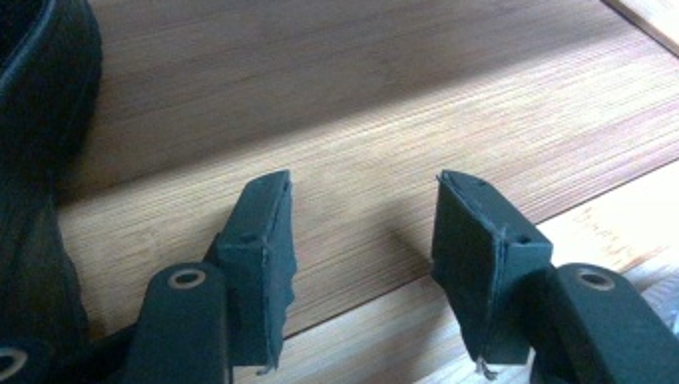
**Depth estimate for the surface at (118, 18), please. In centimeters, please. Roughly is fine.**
16 cm

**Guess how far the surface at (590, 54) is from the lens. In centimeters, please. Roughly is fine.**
17 cm

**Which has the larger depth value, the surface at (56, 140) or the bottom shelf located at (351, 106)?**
the bottom shelf located at (351, 106)

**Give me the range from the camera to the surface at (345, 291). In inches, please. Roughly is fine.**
4 in

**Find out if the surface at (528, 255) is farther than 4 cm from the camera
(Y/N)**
Y

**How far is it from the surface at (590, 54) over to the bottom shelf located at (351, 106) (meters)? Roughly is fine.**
0.10 m

